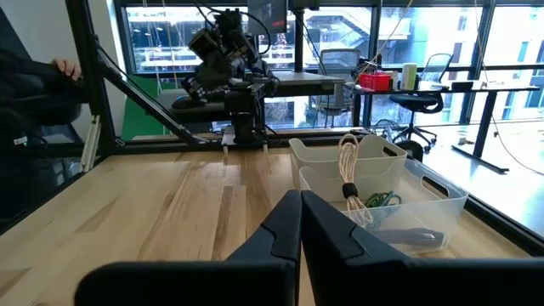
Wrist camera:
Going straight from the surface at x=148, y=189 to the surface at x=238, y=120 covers 1.0 feet.
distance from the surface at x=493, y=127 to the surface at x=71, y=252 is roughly 13.6 feet
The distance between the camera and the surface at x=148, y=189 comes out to 1.8 feet.
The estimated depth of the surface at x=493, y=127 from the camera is 10.9 feet.
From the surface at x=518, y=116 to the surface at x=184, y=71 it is 15.1 feet.
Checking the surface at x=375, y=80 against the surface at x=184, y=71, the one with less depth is the surface at x=375, y=80.
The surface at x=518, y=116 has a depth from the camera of 12.6 feet.
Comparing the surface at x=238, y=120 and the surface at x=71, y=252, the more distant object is the surface at x=238, y=120.
